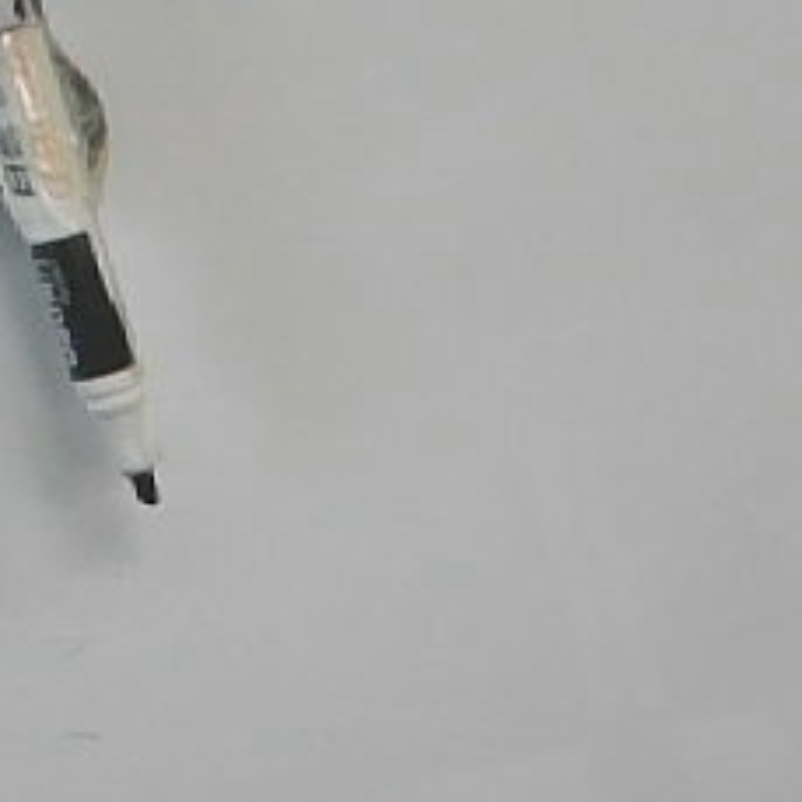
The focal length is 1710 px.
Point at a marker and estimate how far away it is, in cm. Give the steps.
Location: (64, 246)
Edges: (3, 204), (91, 178)
Size in pixels = sqrt((91 - 3)^2 + (204 - 178)^2) = 92 px
Physical size ≈ 1.8 cm
Depth = focal length * physical size / size in pixels = 1710 * 1.8 / 92 = 33.5 cm
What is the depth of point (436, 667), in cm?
41.2
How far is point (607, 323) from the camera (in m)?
0.39
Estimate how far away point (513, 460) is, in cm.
39.7
